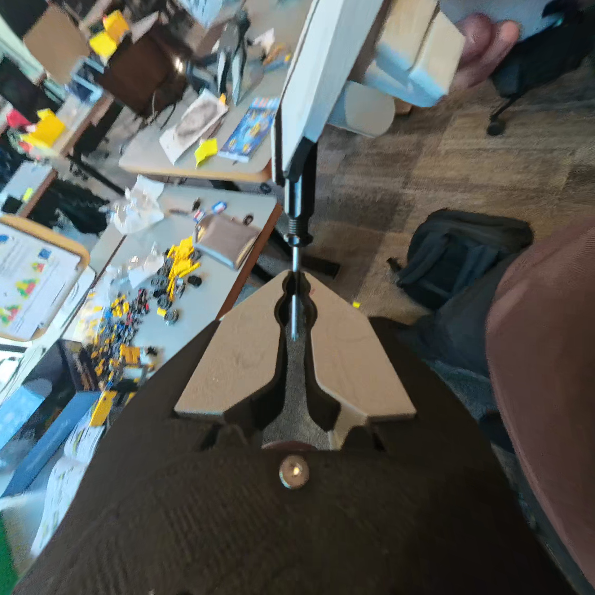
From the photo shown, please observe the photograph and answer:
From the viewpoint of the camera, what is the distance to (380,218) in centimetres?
124.7

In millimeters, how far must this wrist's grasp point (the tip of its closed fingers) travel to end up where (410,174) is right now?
1385

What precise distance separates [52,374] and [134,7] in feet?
16.592

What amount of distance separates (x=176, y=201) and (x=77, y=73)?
66.12 inches

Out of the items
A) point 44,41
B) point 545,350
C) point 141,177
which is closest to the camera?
point 545,350

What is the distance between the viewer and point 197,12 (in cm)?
250.2

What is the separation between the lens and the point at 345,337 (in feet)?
0.286

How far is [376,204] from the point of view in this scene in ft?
4.215

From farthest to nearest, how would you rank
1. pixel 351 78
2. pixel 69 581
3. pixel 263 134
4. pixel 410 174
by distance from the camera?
1. pixel 410 174
2. pixel 263 134
3. pixel 351 78
4. pixel 69 581

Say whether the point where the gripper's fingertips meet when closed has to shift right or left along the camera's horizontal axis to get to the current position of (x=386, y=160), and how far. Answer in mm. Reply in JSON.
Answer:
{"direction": "right", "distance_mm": 485}

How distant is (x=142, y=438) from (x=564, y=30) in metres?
0.230

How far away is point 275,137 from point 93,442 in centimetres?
76.8

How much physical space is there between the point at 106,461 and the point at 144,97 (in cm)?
123.6

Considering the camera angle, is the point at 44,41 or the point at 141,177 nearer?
the point at 141,177

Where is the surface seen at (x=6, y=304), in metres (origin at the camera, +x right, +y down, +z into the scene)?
(-0.836, 0.021, 0.716)

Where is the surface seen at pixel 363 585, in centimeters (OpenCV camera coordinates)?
(1.0, 4.3, 3.8)

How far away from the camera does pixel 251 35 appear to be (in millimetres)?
828

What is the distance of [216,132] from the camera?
27.34 inches

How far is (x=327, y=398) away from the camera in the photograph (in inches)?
2.71

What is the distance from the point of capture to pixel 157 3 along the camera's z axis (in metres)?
3.212

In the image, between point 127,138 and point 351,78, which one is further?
point 127,138

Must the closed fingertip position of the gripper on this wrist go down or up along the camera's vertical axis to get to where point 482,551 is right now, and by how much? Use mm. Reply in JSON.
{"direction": "down", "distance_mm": 56}

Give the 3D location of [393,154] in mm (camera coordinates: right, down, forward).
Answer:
(519, -770, 1347)

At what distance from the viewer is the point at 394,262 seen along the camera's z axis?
111.5cm

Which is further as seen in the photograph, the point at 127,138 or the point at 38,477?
the point at 127,138

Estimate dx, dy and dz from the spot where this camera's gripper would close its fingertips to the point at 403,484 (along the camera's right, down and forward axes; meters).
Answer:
(0.021, 0.051, -0.104)

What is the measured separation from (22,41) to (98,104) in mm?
353
